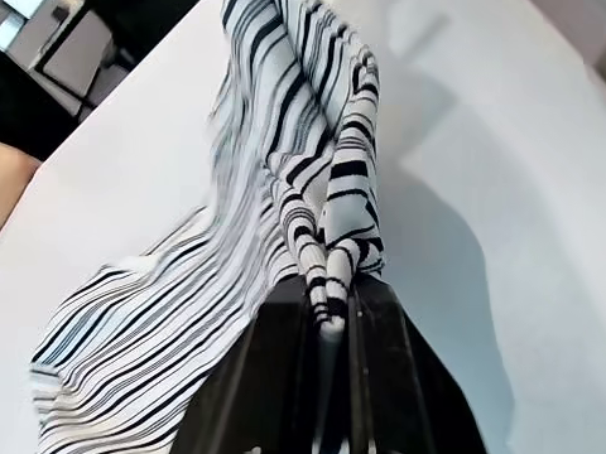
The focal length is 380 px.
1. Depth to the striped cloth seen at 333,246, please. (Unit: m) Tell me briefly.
Around 0.09 metres.
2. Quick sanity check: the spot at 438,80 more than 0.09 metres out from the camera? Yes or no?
yes
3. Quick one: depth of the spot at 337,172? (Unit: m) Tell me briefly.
About 0.10 metres.
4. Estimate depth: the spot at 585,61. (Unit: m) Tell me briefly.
Looks like 0.16 metres.
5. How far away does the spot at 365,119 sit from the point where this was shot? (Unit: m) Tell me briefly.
0.12 metres from the camera.
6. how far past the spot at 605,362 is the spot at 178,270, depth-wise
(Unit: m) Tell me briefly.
by 0.16 metres
